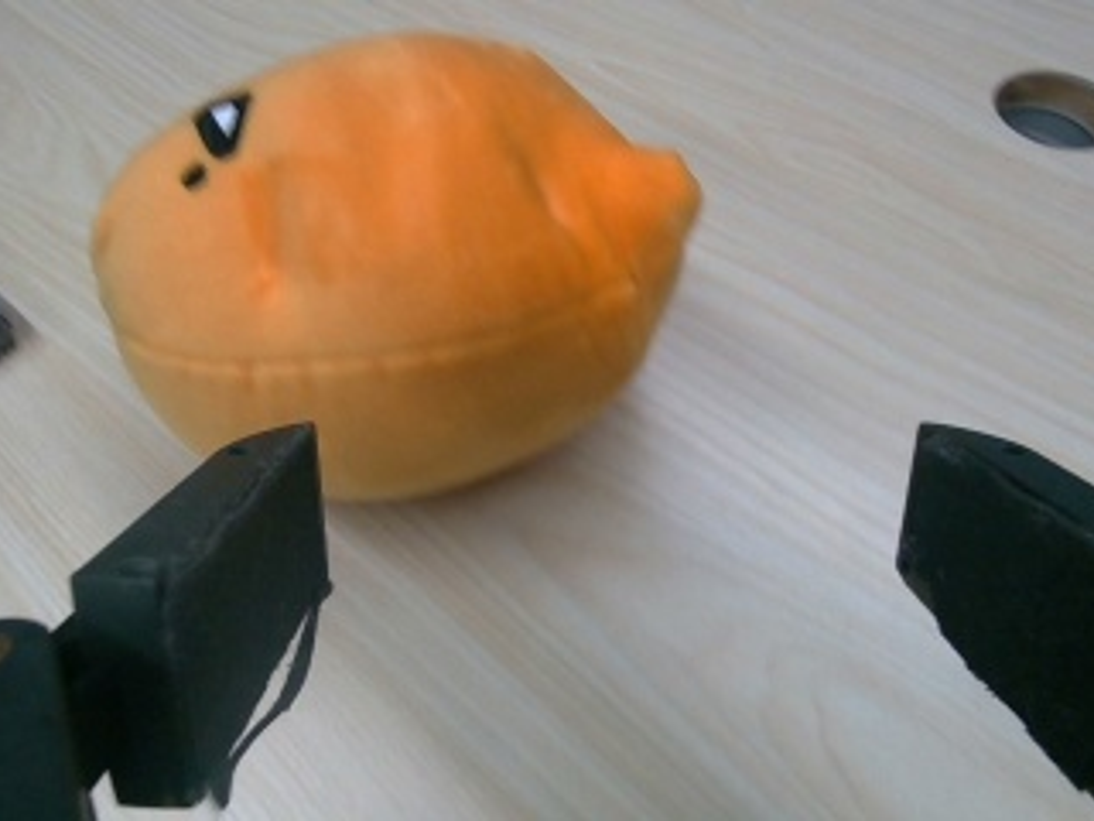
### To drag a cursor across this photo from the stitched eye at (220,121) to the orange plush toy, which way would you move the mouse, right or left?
right

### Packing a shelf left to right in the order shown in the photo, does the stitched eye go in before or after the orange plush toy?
before

